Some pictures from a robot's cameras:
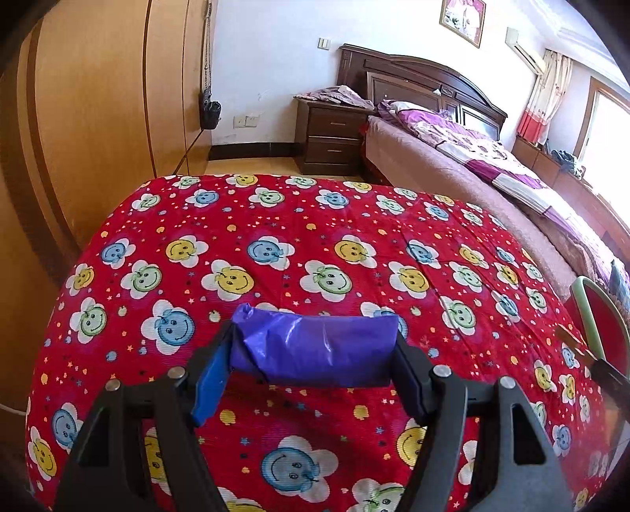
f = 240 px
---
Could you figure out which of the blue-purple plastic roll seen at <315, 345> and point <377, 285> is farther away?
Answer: point <377, 285>
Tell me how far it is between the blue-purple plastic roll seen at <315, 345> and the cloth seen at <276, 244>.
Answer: 12.6 cm
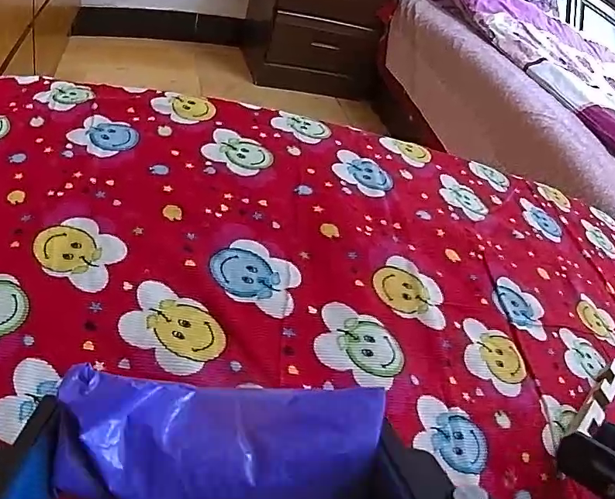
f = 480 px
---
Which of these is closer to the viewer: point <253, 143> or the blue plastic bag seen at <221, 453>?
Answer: the blue plastic bag seen at <221, 453>
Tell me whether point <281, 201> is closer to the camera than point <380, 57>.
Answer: yes
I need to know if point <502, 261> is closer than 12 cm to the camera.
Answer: no
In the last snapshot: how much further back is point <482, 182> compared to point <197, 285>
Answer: 14.1 cm
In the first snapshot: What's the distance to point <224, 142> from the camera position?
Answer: 157.8 cm
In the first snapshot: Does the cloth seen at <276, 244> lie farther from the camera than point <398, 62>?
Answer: no
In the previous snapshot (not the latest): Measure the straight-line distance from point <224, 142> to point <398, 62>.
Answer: 151.1 cm
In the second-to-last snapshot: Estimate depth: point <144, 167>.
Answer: 47.4 cm
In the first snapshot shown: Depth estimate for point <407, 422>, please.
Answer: 10.9 cm
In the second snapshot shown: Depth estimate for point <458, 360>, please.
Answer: 20.2 cm
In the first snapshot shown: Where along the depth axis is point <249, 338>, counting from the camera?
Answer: 9.4 cm
